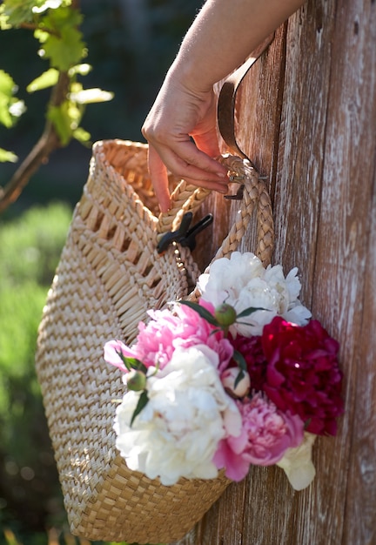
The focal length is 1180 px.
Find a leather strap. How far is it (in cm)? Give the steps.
Position in the image: (231, 97)
Endpoints: (226, 144), (273, 32)
Apparent size = √((273 − 226)² + (144 − 32)²) = 121 px
Physical size ≈ 14.3 cm
Depth = focal length × physical size ÷ apparent size = 1180 × 14.3 ÷ 121 = 139.5 cm
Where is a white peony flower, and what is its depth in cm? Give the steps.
Position in the image: (178, 420)
Endpoints: (147, 475), (215, 353)
Apparent size = √((215 − 147)² + (475 − 353)²) = 140 px
Physical size ≈ 13.4 cm
Depth = focal length × physical size ÷ apparent size = 1180 × 13.4 ÷ 140 = 112.9 cm
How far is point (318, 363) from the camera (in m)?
1.182
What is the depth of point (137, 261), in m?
1.591
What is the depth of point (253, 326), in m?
1.223
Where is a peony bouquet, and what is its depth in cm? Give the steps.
Position in the image: (228, 379)
Endpoints: (122, 455), (313, 319)
Apparent size = √((313 − 122)² + (455 − 319)²) = 234 px
Physical size ≈ 23.3 cm
Depth = focal length × physical size ÷ apparent size = 1180 × 23.3 ÷ 234 = 117.5 cm
